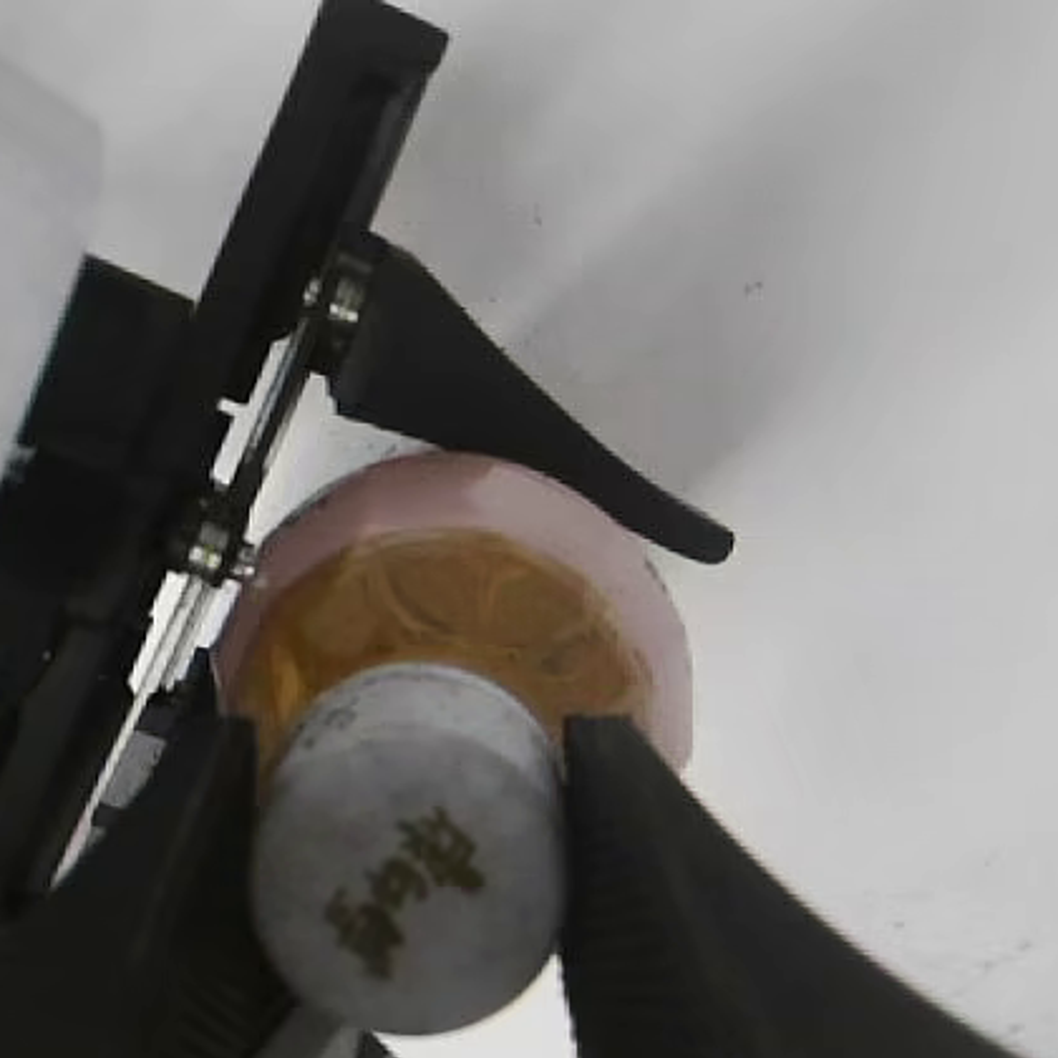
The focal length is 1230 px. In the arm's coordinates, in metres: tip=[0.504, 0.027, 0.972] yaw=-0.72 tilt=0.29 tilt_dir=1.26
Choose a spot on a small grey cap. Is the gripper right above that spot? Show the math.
Small grey cap: at (406, 845)
Where the gripper would land: (415, 816)
Error right in the picture: about 0.000 m
Error up in the picture: about 0.004 m
Picture right, in the arm's axes = (cos(yaw), sin(yaw)) = (cos(-0.72), sin(-0.72)) = (0.752, -0.659)
Picture up, in the arm's axes = (-sin(yaw), cos(yaw)) = (0.659, 0.752)
Move = error right * picture right + error up * picture up = 0.000 * (0.752, -0.659) + 0.004 * (0.659, 0.752) = (0.003, 0.003) m
New position = tip + move = (0.504, 0.027) + (0.003, 0.003) = (0.507, 0.030) m
Length of the move = sqrt(0.003^2 + 0.003^2) = 0.004 m
Lined up (within 0.02 m)? 0.004 < 0.02, so yes
